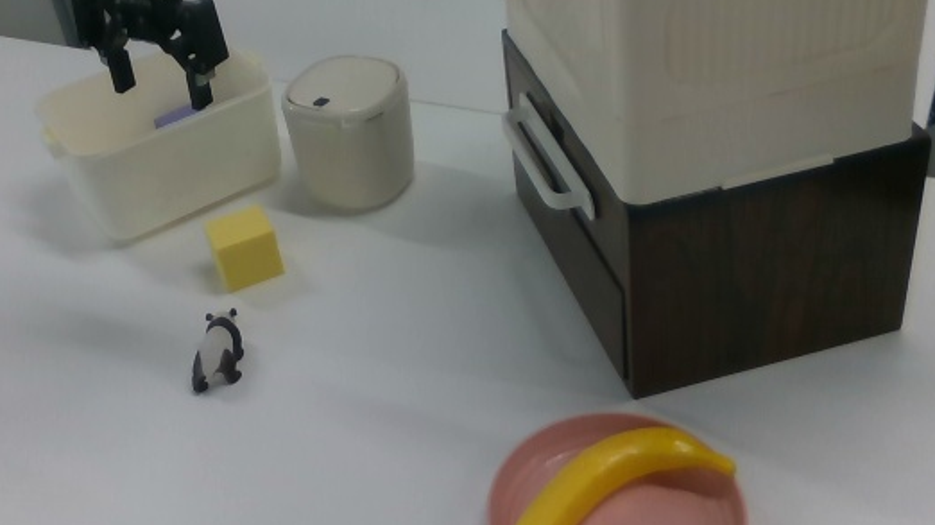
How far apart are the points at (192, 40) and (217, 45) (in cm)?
2.5
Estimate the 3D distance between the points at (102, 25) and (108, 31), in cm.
4.2
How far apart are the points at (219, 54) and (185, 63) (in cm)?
3.0
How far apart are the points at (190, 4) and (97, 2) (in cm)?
11.2
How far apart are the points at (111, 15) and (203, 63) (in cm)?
9.5
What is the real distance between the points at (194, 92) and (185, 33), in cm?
5.2
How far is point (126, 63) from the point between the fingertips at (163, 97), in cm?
5.1
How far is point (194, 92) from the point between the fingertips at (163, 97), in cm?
5.3
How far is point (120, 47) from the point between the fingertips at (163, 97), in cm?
6.1
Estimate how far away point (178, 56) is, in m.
0.942
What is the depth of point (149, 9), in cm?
93.2
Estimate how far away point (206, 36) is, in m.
0.924
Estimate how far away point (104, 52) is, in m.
0.988
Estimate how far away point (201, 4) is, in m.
0.917
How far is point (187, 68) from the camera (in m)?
0.943
